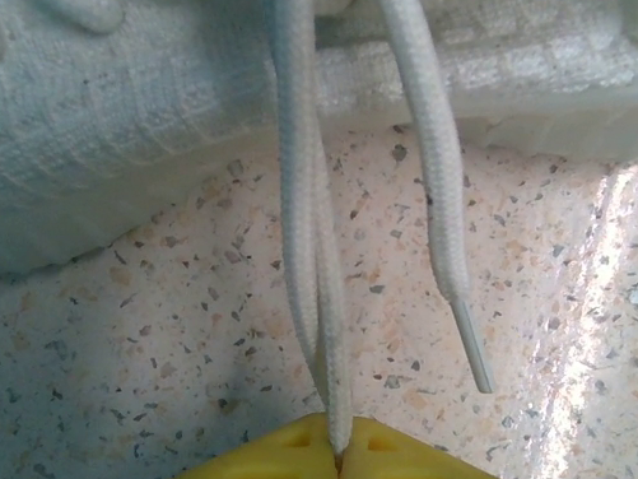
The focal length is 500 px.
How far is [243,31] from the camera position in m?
0.070

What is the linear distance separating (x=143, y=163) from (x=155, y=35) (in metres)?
0.020

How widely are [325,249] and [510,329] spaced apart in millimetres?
58

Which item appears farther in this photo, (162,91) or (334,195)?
(334,195)

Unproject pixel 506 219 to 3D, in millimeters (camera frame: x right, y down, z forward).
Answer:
(42, -4, 111)

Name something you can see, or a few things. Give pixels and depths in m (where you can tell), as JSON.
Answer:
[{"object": "doubled lace strand", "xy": [307, 241]}, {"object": "sneaker", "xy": [116, 139], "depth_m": 0.075}]

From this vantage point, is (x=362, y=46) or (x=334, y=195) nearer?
(x=362, y=46)

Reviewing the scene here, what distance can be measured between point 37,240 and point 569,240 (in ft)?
0.363

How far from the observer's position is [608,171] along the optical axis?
0.364ft

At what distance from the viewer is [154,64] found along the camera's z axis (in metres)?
0.071

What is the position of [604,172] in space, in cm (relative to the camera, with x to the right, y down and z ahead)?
(6.5, -1.5, 11.1)

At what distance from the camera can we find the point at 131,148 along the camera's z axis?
7.7 cm

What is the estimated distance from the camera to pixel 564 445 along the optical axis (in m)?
0.107

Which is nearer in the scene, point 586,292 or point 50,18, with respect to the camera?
point 50,18

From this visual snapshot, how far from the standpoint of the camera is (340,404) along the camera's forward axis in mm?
79

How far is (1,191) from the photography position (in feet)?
0.265

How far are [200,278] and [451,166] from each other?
2.63 inches

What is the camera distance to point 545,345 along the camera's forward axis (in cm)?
10.8
